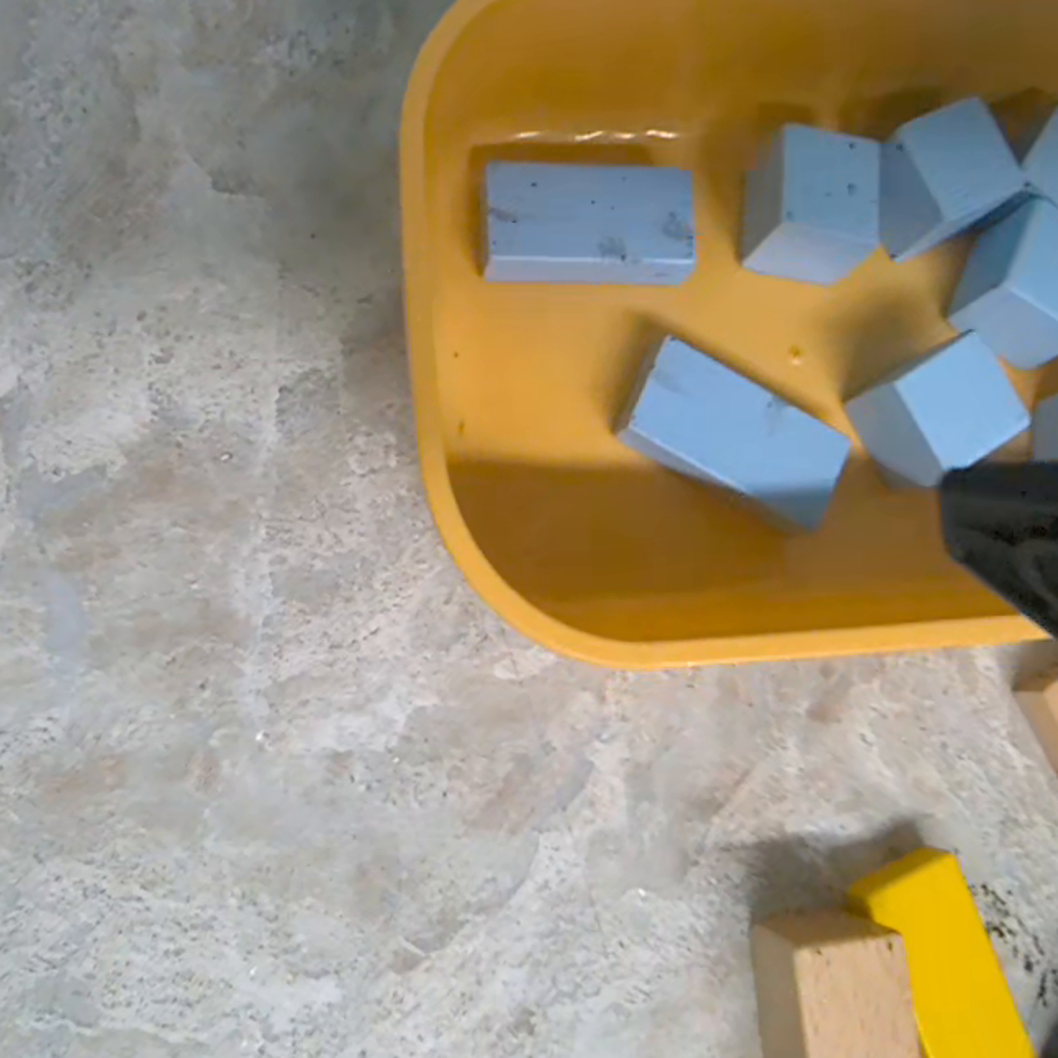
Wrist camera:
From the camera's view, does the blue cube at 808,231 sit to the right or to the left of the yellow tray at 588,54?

Right.

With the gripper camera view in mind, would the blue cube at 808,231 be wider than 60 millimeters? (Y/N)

N.

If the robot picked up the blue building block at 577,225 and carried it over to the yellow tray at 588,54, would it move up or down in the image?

Up.

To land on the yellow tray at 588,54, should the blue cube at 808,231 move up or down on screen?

Up.

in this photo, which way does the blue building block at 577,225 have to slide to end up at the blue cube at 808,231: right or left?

Right.

